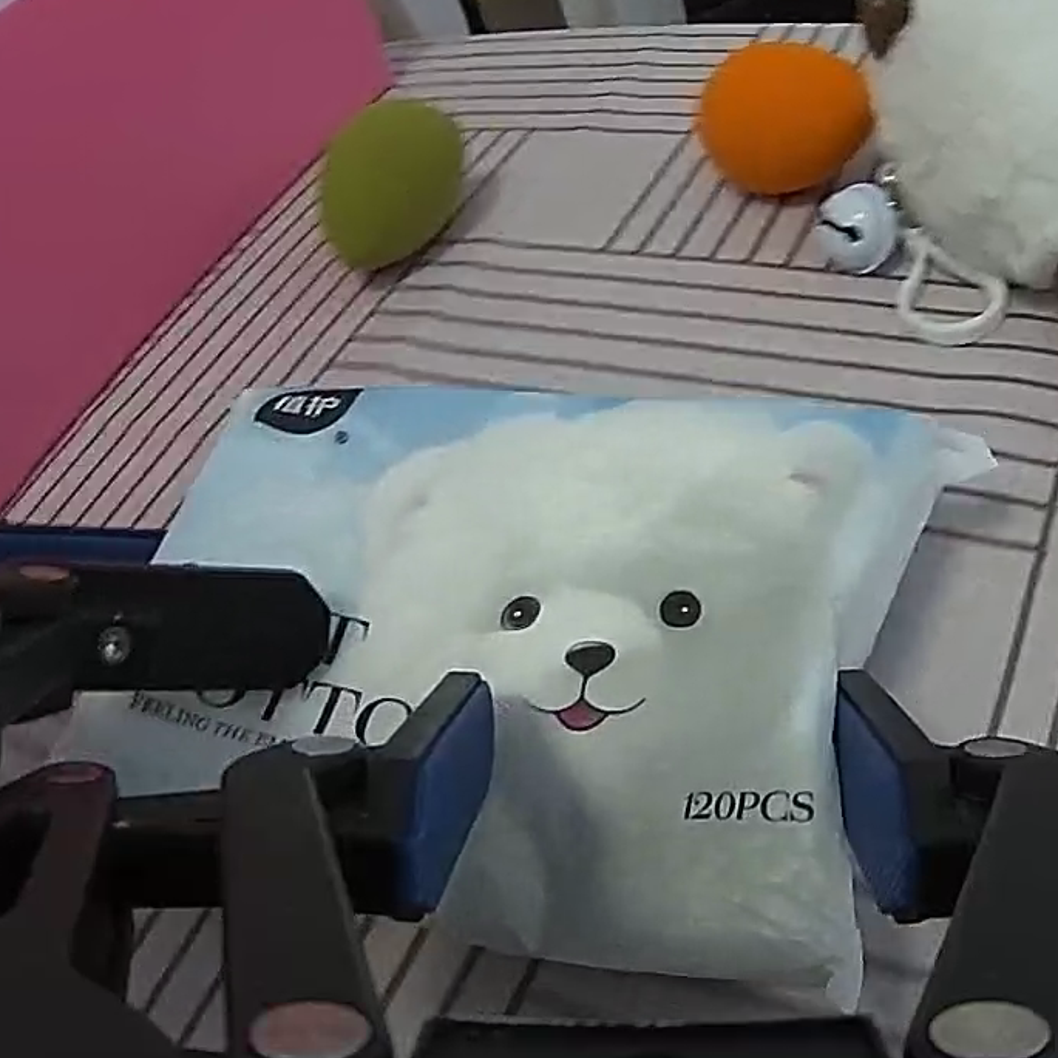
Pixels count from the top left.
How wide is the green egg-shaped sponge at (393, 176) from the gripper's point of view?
~3.8 cm

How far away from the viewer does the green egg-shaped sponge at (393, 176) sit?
~29.2 cm

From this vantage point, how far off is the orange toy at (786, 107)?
~26.6 cm

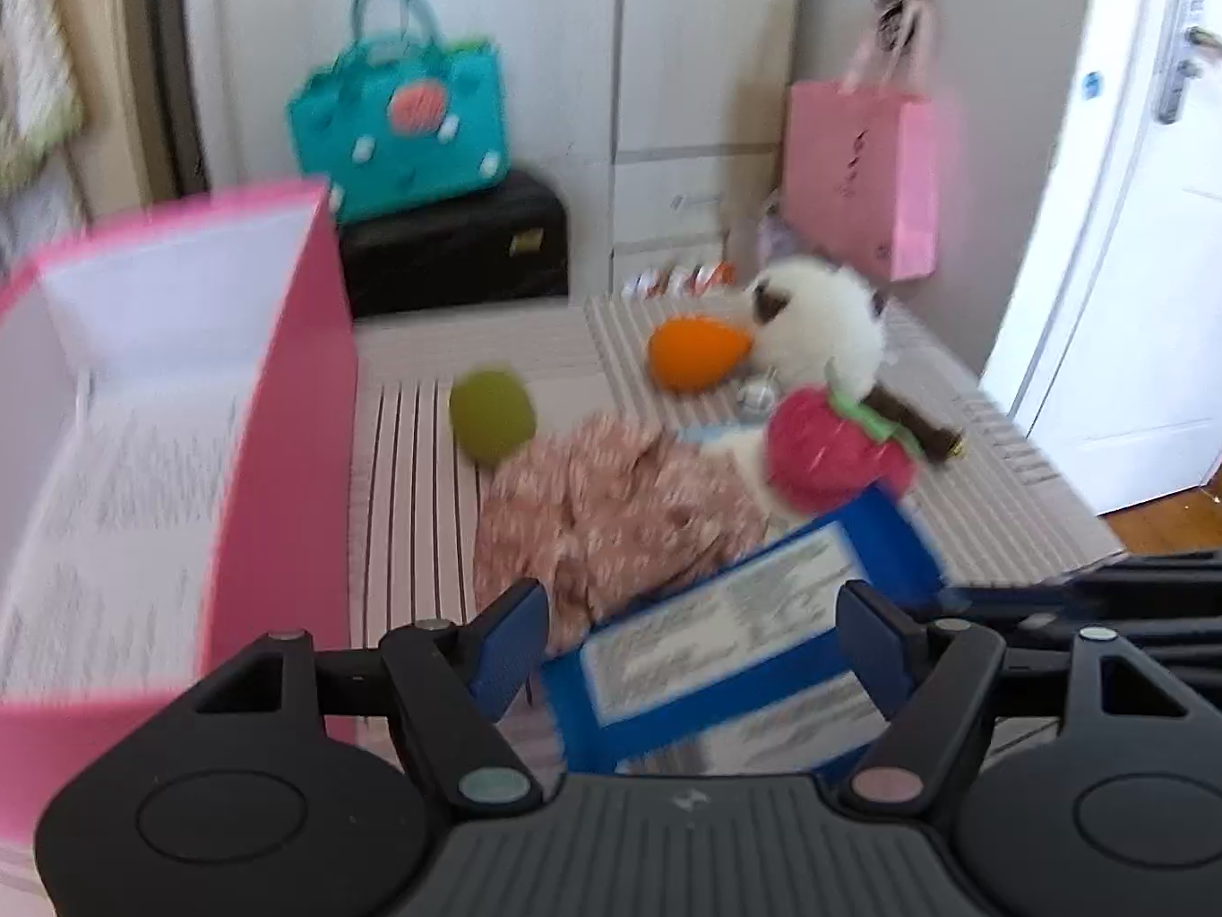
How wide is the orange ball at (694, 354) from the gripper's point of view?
~5.0 cm

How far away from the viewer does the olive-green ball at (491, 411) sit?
~27.8 cm

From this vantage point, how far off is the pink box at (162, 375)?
~29.5 cm

